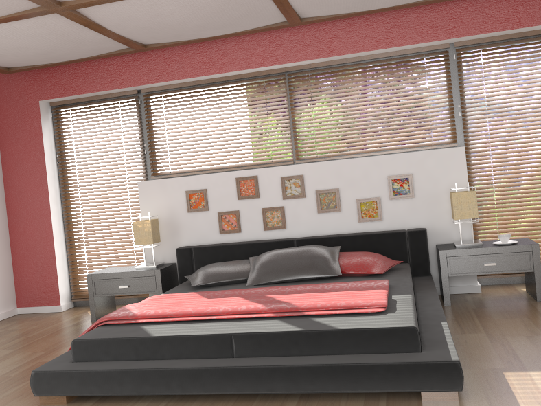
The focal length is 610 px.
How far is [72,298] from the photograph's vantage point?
6.13 m

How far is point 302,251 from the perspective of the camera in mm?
4655

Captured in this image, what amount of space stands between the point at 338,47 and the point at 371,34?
288mm

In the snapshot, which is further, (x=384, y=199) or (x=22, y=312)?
(x=22, y=312)

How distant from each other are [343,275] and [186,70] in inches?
95.5

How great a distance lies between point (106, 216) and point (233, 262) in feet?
5.79

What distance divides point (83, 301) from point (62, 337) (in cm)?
138

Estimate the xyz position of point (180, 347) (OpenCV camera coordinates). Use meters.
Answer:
(-0.47, 0.76, 3.17)

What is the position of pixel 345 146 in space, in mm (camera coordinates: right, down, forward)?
(672, -505, 5495)

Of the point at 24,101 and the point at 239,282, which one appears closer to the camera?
the point at 239,282

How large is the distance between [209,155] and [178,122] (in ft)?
1.49

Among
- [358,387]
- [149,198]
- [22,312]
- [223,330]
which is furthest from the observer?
[22,312]

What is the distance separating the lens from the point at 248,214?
544 cm

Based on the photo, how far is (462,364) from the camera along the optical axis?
3283mm

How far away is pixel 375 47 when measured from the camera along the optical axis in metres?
5.24

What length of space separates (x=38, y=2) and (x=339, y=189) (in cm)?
278

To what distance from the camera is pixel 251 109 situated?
224 inches

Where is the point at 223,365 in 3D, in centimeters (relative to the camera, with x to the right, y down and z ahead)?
(-23, 80, 300)

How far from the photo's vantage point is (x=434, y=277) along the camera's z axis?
16.9ft

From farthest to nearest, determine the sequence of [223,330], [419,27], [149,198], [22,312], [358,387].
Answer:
[22,312], [149,198], [419,27], [223,330], [358,387]

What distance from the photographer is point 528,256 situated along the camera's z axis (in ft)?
15.0

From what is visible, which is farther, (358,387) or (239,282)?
(239,282)

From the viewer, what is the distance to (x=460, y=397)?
282 centimetres
